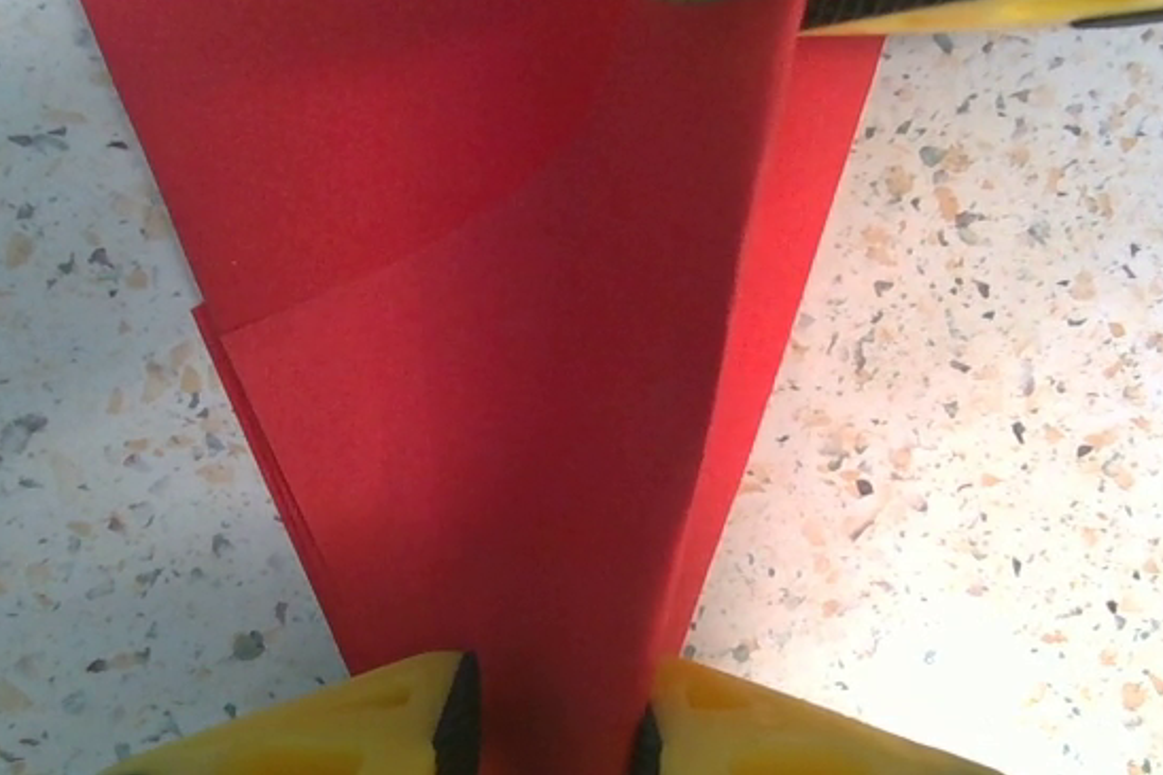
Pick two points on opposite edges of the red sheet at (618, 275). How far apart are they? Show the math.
Real span ≈ 7.9 cm
Endpoints: (242, 418), (831, 195)
Span in pixels = √((831 − 242)² + (418 − 195)²) = 630 px
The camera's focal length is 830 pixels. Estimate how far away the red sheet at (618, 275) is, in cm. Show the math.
Depth = focal length × real span ÷ span in pixels = 830 × 7.9 ÷ 630 = 10.4 cm
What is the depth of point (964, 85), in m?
0.109
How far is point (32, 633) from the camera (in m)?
0.095
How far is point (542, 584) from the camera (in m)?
0.093
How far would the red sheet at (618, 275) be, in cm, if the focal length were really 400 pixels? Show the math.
Depth = focal length × real span ÷ span in pixels = 400 × 7.9 ÷ 630 = 5.0 cm
